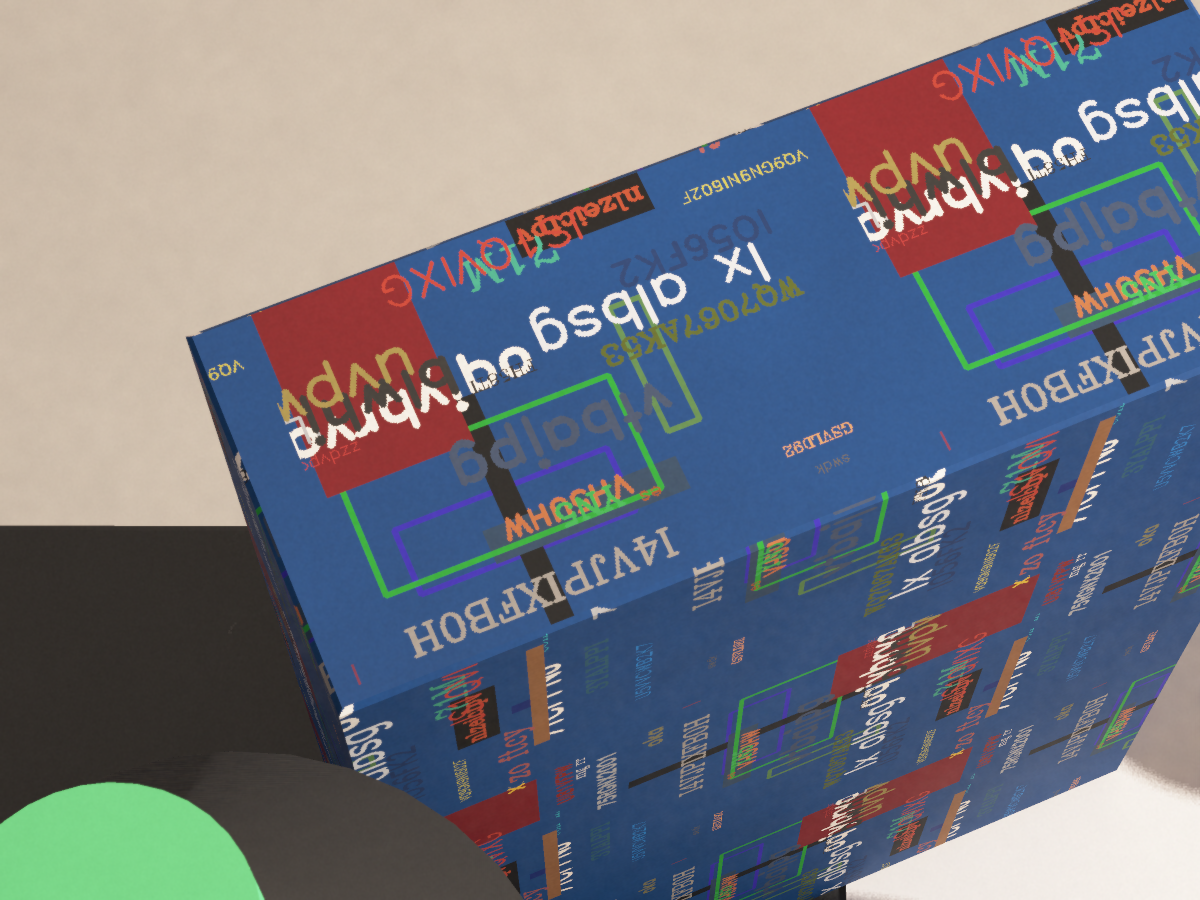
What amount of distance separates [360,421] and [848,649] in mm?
94

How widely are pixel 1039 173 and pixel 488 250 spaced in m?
0.081

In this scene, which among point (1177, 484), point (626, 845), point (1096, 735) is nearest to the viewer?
point (1177, 484)

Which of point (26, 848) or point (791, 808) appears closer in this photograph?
point (26, 848)

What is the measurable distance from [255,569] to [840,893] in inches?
5.88

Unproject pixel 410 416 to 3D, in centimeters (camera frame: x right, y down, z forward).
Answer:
(-2.6, -0.5, 36.6)

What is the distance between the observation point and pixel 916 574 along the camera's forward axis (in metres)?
0.395

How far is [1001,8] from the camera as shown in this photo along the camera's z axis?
1.777m

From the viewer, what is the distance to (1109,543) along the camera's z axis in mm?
422

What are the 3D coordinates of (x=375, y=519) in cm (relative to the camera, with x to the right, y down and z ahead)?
(-3.1, 1.0, 35.9)

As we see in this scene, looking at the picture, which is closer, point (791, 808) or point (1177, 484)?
point (1177, 484)

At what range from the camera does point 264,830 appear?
0.289 meters

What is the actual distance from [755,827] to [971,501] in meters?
0.129

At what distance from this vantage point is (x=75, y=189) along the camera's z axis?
172.2 centimetres

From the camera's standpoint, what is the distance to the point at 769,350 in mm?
370

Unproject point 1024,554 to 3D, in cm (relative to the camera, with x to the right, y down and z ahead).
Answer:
(6.6, 1.6, 40.8)

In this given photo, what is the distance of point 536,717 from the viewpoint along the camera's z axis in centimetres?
38.1

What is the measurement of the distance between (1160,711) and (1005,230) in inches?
8.91

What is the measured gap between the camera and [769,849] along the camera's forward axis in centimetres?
50.5

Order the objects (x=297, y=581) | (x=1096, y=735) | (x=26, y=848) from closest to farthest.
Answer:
(x=26, y=848), (x=297, y=581), (x=1096, y=735)

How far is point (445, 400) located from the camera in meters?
0.367

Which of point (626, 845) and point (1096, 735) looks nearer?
point (626, 845)

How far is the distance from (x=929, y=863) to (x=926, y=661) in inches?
5.35
